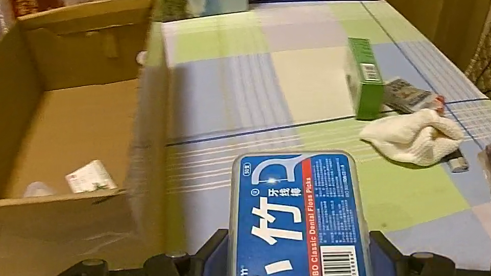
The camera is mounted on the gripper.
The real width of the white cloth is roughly 5.8 cm.
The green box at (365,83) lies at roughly 44.3 cm from the camera.
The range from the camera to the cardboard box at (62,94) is 47.5 cm.
